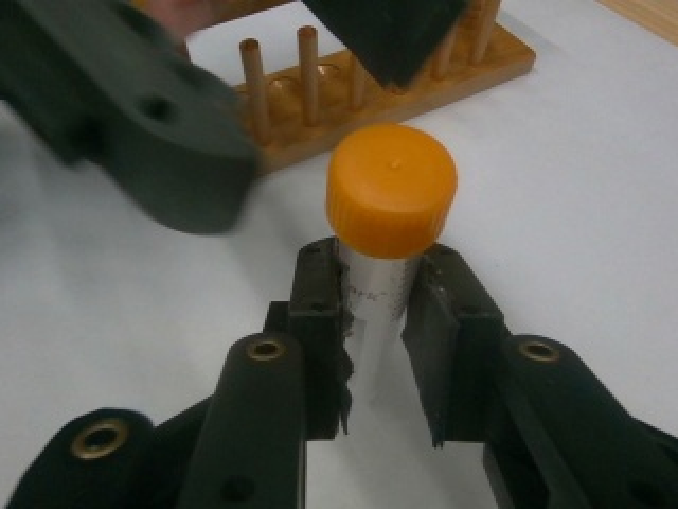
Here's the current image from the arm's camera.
The depth of the orange-capped tube at 390,191 is 0.058m.
Looking through the camera, the spot at 7,300 is about 0.223m away.
The range from the camera to the spot at 562,151 is 0.278m.
Along the camera's viewing axis, the spot at 592,365 is 0.203m out.
